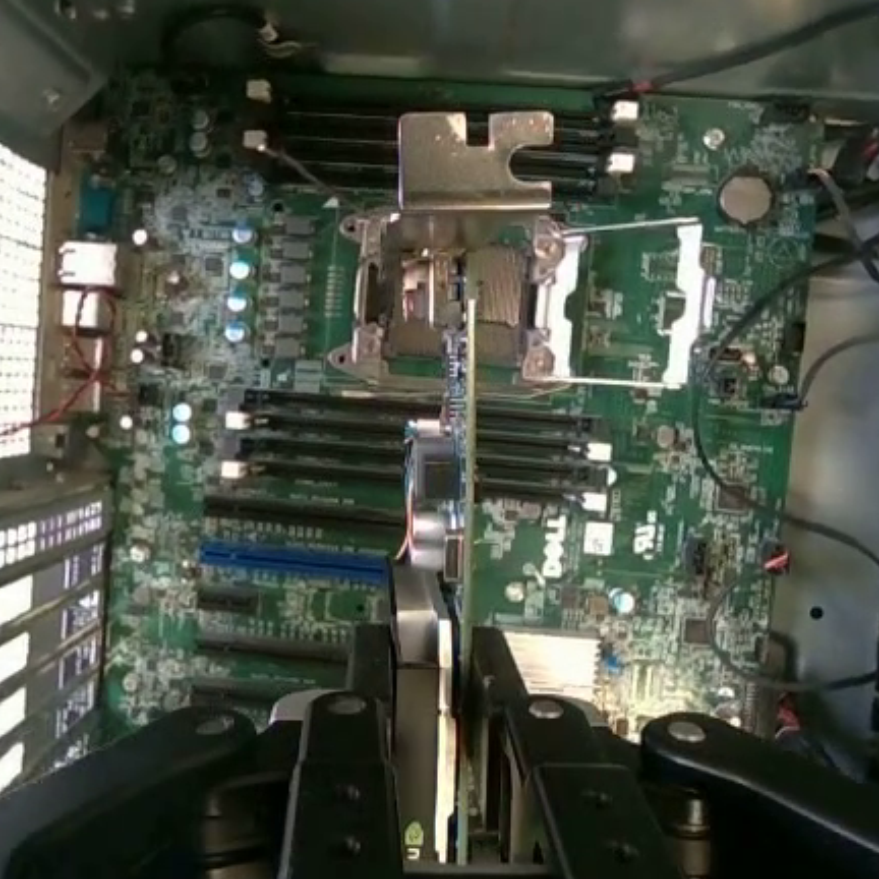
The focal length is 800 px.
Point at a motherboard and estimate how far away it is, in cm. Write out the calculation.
Location: (279, 359)
Opposite edges: (121, 398), (783, 414)
Apparent size = sqrt((783 - 121)**2 + (414 - 398)**2) = 662 px
Actual size ~ 27.8 cm
Depth = focal length * actual size / apparent size = 800 * 27.8 / 662 = 33.6 cm
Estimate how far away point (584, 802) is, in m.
0.085
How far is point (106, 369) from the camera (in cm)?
34.4
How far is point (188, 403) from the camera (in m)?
0.348
